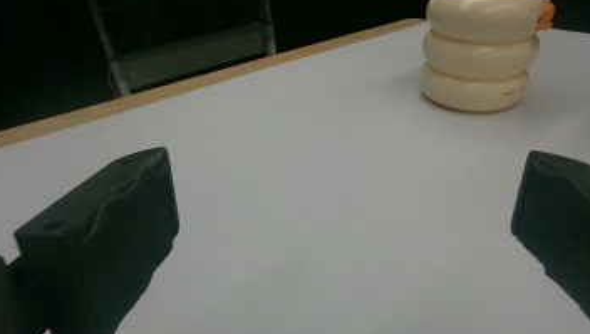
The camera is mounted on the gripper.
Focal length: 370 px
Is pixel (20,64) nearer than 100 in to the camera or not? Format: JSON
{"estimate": true}

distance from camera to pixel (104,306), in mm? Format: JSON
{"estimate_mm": 67}

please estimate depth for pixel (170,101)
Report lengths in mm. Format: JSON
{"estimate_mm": 424}

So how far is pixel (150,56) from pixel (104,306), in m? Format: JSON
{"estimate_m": 1.859}

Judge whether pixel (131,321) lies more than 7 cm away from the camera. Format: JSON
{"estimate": true}

